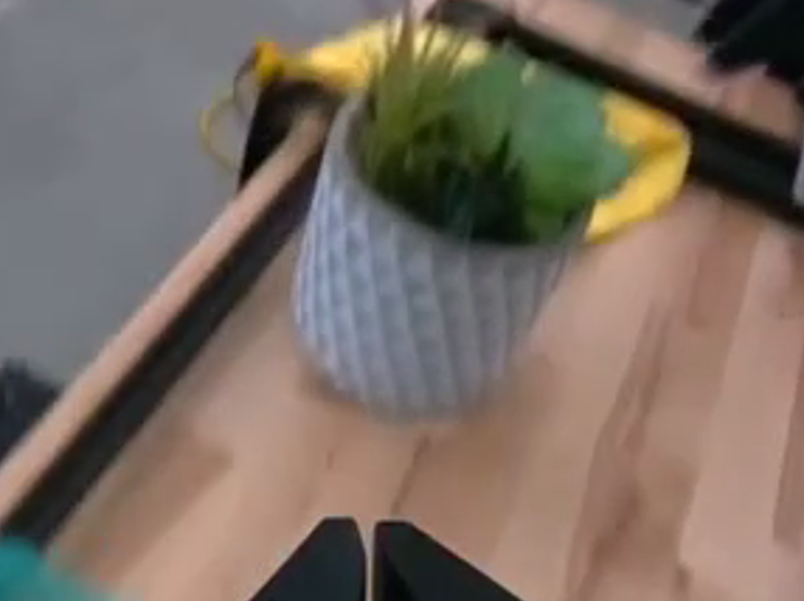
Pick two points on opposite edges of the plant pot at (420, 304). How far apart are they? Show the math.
Real size ≈ 12.2 cm
Opposite edges: (306, 224), (525, 340)
Size in the image = sqrt((525 - 306)^2 + (340 - 224)^2) = 248 px
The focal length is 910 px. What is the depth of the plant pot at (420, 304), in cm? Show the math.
Distance from the camera = focal length * real size / size in the image = 910 * 12.2 / 248 = 44.8 cm
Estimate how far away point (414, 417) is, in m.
0.492
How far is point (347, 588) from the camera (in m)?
0.085
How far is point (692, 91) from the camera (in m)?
0.722
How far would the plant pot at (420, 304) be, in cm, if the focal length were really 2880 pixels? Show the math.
Distance from the camera = focal length * real size / size in the image = 2880 * 12.2 / 248 = 141.7 cm
